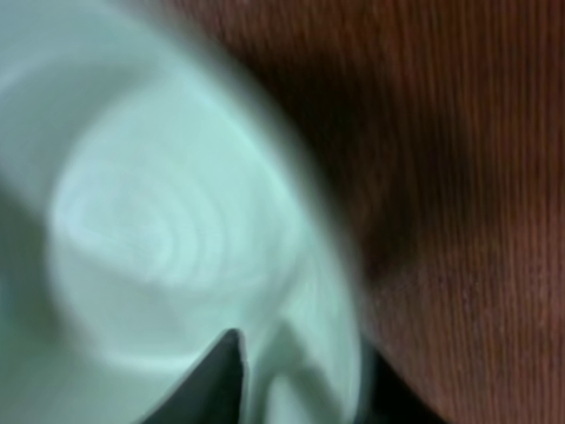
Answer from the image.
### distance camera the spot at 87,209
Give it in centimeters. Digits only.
10.2

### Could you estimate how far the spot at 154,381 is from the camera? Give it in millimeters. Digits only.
115

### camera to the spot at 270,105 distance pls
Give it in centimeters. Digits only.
8.8

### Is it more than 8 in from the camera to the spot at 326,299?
no

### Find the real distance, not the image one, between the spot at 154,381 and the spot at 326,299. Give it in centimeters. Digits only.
5.9

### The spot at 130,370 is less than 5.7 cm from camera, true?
no

